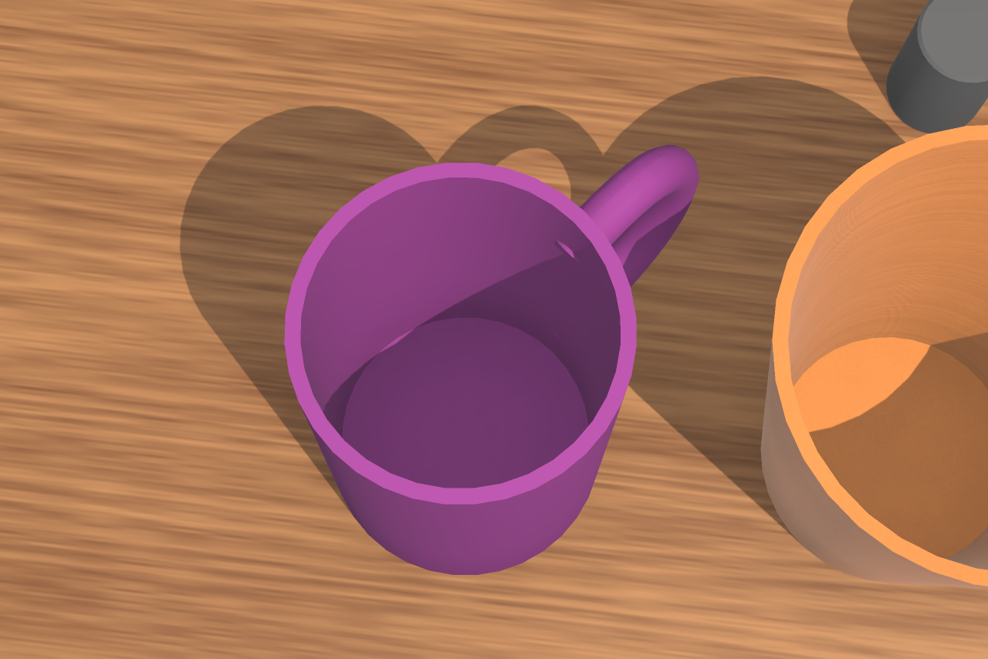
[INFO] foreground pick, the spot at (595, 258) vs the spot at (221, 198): the spot at (595, 258)
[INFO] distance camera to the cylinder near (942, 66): 45.6 cm
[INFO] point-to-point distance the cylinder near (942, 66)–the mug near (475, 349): 13.0 cm
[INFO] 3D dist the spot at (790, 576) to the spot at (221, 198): 17.0 cm
